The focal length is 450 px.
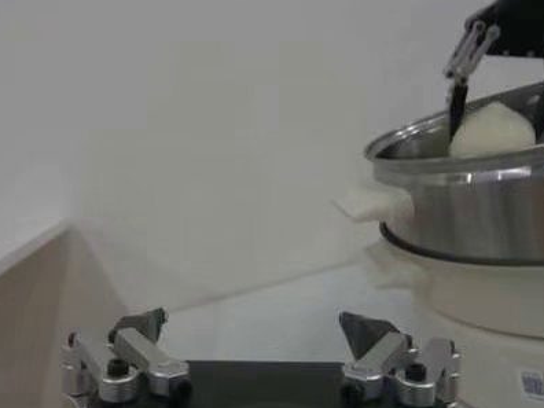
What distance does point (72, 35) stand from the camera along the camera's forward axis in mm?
675

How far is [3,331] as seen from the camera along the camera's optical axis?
2.555 ft

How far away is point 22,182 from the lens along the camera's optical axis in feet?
2.37

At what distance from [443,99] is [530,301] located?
45.6cm

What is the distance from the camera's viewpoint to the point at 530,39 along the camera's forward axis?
402 mm

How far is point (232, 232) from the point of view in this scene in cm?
74.1

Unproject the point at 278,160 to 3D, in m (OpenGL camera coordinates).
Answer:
(0.008, 0.069, -0.715)

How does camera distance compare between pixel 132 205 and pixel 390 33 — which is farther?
pixel 132 205

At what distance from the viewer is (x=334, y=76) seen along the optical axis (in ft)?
2.25

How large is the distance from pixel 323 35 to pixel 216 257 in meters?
0.39

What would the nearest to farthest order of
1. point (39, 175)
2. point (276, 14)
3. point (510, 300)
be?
point (510, 300) < point (276, 14) < point (39, 175)

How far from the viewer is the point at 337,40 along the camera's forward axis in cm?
67.6

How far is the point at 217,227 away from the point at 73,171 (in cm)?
25.5

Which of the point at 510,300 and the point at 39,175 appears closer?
the point at 510,300

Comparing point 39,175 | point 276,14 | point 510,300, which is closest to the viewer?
point 510,300

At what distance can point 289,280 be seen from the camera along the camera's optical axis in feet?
2.45

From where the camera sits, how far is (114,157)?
2.346 feet

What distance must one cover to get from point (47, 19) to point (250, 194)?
41.5cm

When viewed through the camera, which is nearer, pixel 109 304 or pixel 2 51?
pixel 2 51

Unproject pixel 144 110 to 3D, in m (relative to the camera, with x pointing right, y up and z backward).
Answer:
(-0.201, 0.147, -0.699)

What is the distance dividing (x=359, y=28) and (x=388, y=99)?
11.2cm

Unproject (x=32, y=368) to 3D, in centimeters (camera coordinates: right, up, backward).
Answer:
(-44.4, -30.5, -79.6)

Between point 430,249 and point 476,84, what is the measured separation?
44.1 cm
